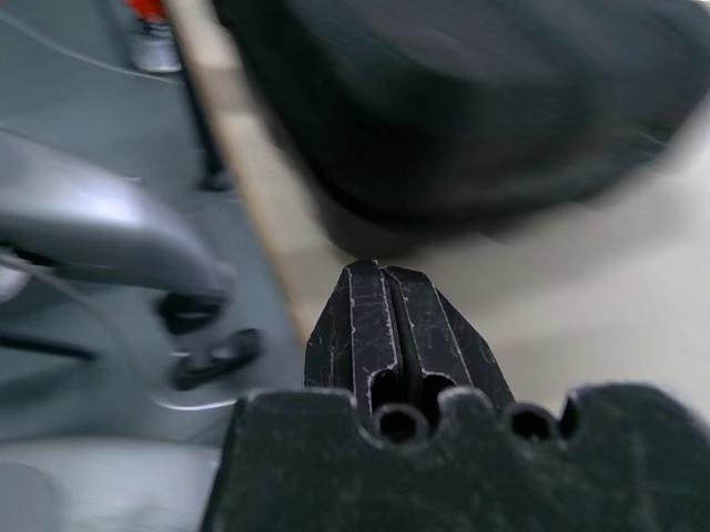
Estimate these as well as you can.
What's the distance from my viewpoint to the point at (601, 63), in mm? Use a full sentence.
The point at (601, 63) sits 115 mm from the camera.
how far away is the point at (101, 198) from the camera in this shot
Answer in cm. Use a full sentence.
In camera coordinates, the point at (101, 198) has a depth of 36.8 cm.
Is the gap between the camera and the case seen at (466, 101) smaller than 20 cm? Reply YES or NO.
YES
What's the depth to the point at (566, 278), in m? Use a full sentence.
Along the camera's viewing axis, the point at (566, 278) is 0.156 m out.
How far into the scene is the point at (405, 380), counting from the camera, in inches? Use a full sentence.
The point at (405, 380) lies at roughly 2.6 in from the camera.
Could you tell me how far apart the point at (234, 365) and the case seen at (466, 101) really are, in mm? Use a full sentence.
From the point at (234, 365) to the case seen at (466, 101) it is 781 mm.
